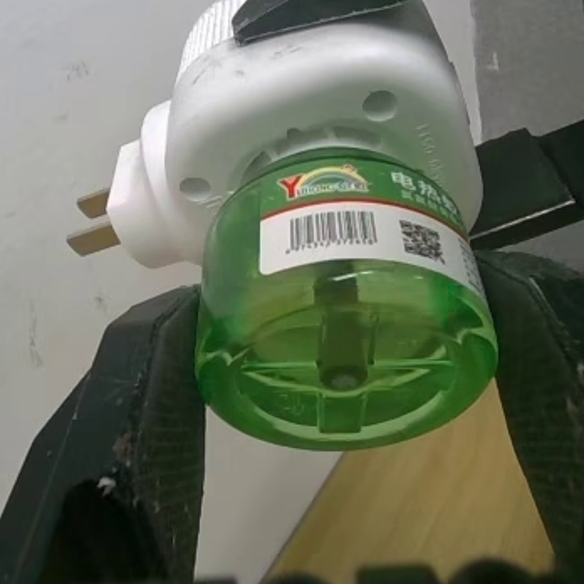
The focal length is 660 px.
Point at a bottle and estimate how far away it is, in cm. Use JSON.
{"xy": [348, 338], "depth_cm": 8.5}
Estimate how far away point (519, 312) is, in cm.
8.3
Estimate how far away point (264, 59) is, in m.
0.099
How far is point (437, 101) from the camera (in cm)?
10.0
